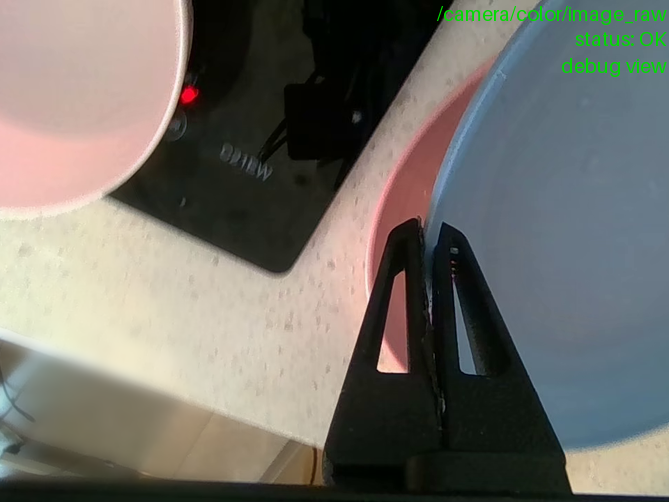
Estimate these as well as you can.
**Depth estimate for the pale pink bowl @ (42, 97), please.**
Somewhere near 17.2cm.

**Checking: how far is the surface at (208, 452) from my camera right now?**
That's 153.3cm.

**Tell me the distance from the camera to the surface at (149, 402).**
Looks like 145.4cm.

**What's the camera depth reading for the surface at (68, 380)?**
That's 141.7cm.

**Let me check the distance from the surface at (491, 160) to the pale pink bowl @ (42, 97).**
I'd say 16.0cm.

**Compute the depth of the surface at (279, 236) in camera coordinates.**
Somewhere near 20.6cm.

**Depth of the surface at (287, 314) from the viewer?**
That's 23.2cm.

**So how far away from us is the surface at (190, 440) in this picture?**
Estimated at 151.4cm.

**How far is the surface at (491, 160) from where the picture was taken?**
That's 14.2cm.

